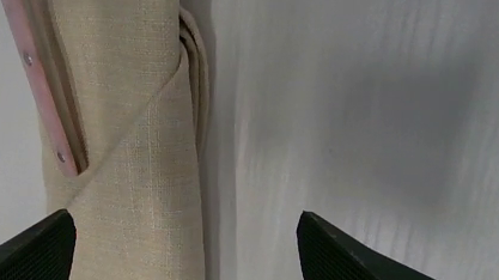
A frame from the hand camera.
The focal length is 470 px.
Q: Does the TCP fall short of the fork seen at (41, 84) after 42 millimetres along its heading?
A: Yes.
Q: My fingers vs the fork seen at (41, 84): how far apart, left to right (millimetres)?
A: Left: 63 millimetres.
